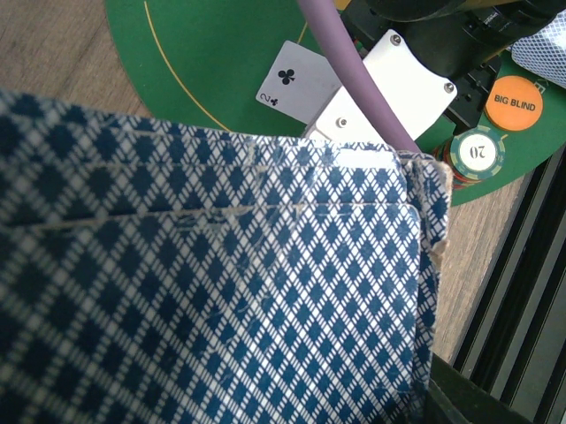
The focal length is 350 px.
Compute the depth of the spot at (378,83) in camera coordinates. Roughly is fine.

18 centimetres.

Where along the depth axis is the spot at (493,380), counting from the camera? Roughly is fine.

28 centimetres.

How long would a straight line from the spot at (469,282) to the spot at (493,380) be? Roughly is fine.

8 centimetres.

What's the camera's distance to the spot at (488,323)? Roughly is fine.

28 centimetres.

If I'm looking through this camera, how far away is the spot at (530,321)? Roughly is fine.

28 centimetres.

